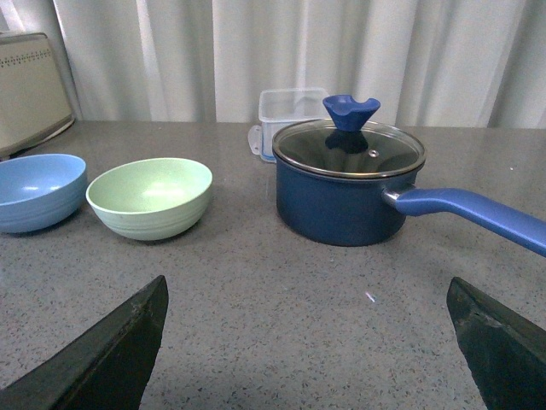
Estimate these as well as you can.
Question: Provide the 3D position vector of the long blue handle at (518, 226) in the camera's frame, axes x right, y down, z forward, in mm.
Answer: (172, 12, 236)

